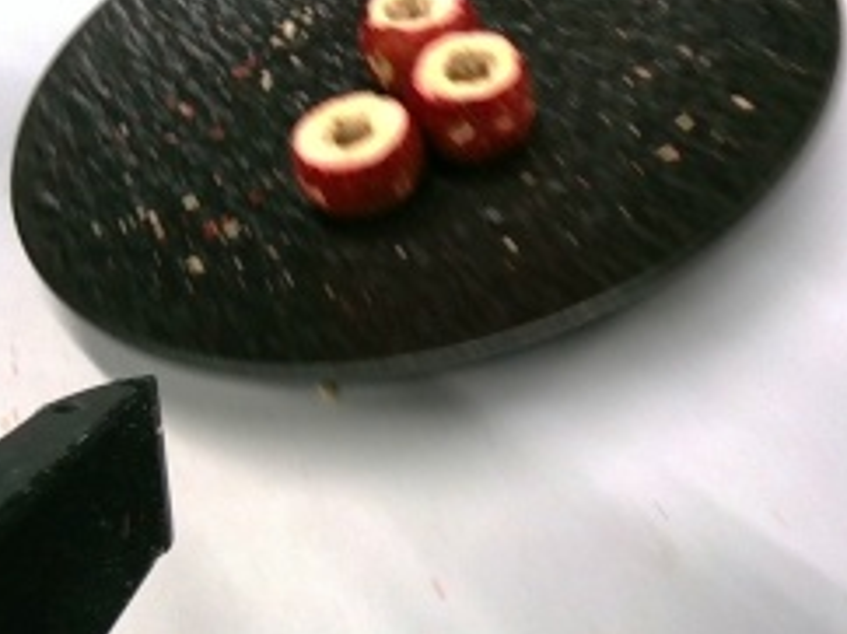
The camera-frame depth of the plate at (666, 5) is 19.5 cm.
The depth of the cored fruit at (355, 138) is 17.5 cm.
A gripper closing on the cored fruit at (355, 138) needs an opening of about 2.9 cm.
